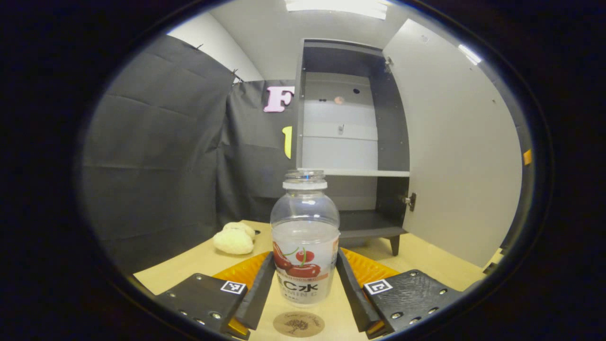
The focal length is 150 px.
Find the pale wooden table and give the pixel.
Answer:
(426, 256)

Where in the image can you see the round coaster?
[298, 324]

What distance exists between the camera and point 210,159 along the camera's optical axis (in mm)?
988

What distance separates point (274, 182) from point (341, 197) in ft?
1.761

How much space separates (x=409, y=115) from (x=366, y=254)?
22.40 inches

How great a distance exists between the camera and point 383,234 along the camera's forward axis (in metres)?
0.365

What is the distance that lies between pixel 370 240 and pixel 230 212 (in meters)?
0.980

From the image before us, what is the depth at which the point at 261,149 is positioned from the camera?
1.073 metres

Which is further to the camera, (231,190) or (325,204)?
(231,190)

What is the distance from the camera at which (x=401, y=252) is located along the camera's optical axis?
0.403m

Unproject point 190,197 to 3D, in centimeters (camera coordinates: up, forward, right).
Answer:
(-18.6, 77.0, -72.3)

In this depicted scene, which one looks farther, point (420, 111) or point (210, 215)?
point (210, 215)

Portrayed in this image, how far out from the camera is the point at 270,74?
2826mm

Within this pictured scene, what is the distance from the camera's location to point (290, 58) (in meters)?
2.235

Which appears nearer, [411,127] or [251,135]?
[411,127]

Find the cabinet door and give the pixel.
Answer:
(454, 151)

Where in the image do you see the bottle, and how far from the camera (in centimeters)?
[305, 237], 10.1 centimeters

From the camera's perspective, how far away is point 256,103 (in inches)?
47.56

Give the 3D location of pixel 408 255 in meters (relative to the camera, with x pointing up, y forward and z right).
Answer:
(-0.344, 0.369, 0.387)

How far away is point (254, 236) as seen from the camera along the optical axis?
575 mm

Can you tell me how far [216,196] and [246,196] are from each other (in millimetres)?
262
